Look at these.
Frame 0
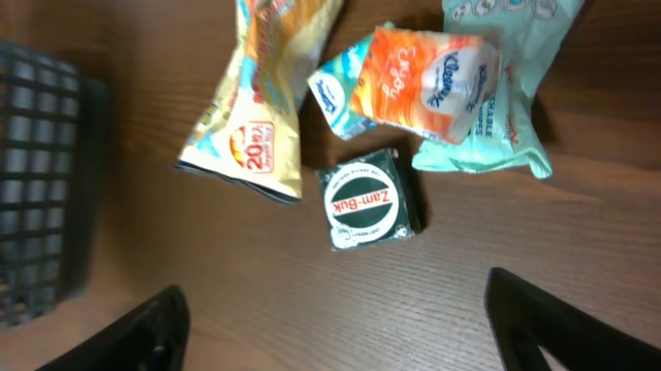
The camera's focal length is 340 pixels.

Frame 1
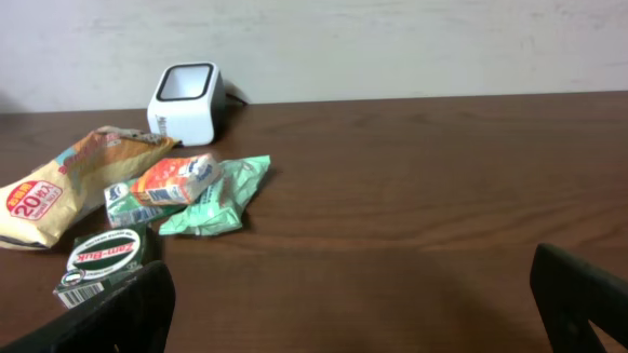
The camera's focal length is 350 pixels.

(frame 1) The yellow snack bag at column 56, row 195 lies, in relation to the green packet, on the left side of it in the image.
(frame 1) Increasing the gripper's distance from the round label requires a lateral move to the right.
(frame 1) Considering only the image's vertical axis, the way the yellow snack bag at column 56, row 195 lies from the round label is up.
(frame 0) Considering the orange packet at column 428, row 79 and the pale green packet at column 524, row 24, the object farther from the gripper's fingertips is the pale green packet.
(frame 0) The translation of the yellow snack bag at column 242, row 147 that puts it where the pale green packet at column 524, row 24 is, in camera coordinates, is 16.6 centimetres right, 5.9 centimetres up and 6.1 centimetres back.
